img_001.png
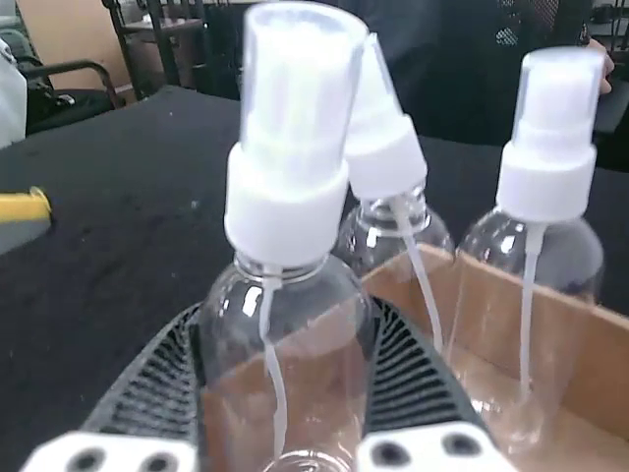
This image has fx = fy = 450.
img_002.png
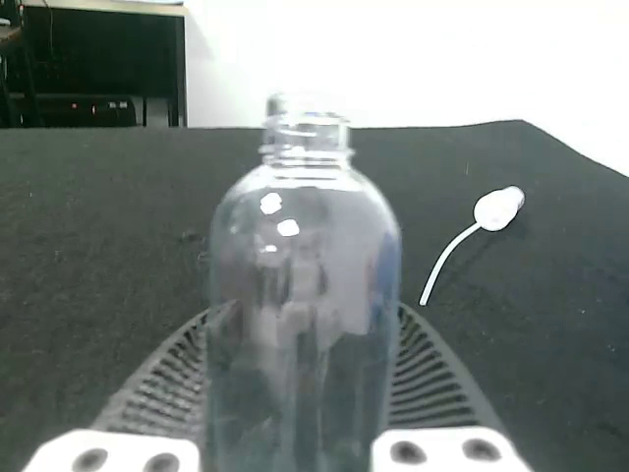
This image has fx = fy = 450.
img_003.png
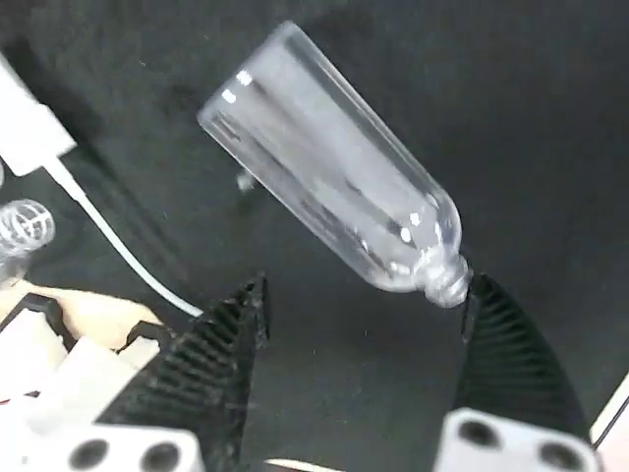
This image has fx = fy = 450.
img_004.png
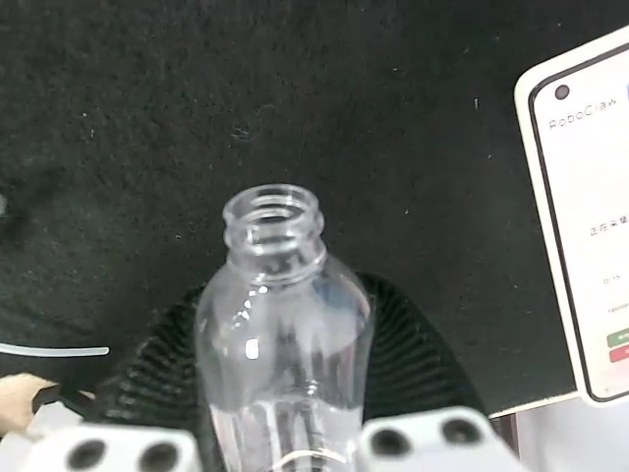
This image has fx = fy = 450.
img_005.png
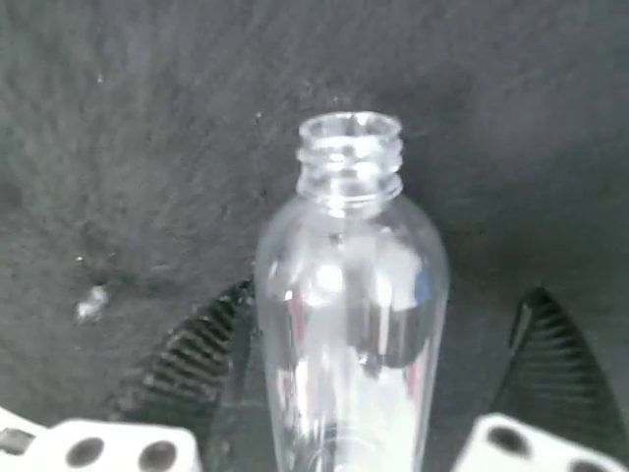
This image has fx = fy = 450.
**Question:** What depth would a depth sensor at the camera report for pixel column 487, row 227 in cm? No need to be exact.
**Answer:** 11 centimetres.

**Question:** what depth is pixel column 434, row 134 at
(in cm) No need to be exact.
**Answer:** 10 centimetres.

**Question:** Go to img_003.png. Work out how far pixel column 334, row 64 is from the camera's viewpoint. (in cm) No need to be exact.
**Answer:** 15 centimetres.

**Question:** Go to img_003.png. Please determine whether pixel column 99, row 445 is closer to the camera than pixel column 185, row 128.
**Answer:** Yes.

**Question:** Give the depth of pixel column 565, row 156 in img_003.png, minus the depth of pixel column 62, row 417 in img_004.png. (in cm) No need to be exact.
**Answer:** -4 centimetres.

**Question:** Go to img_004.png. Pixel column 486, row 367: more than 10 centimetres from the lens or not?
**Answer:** Yes.

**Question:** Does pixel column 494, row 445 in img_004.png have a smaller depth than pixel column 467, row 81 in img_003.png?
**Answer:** Yes.

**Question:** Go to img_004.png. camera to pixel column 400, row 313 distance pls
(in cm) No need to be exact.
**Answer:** 11 centimetres.

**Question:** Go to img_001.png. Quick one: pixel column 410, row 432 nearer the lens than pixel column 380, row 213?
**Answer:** Yes.

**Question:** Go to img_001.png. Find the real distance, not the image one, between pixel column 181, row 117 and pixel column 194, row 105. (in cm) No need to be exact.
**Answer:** 4 centimetres.

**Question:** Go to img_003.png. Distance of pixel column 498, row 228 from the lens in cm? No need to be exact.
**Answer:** 18 centimetres.

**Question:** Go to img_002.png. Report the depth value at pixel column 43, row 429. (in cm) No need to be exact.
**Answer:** 15 centimetres.

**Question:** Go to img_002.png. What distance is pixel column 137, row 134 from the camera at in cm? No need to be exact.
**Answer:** 34 centimetres.

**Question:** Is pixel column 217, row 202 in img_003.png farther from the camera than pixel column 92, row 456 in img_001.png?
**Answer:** Yes.

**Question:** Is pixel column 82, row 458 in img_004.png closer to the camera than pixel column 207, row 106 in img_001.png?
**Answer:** Yes.

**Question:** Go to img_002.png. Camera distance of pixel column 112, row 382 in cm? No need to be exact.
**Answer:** 16 centimetres.

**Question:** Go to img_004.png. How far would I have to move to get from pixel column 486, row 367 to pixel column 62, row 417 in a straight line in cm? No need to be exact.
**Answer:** 19 centimetres.

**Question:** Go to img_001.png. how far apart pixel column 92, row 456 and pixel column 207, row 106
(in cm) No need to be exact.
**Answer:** 51 centimetres.

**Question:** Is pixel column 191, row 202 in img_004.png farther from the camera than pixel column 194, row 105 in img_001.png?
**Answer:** No.

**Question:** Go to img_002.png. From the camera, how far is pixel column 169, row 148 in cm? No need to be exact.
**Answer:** 32 centimetres.

